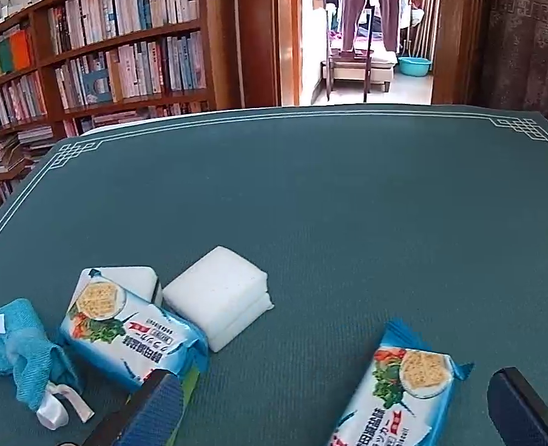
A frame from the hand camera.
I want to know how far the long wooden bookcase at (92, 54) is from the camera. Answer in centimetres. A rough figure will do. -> 126 cm.
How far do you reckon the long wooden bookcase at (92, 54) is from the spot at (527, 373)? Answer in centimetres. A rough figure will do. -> 159 cm.
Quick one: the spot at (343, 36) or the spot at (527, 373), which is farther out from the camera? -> The spot at (343, 36).
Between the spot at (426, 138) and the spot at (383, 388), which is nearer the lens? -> The spot at (383, 388).
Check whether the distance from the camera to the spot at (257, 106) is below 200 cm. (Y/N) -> Y.
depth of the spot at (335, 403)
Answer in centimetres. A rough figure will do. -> 18 cm.
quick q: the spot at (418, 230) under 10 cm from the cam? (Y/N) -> N.
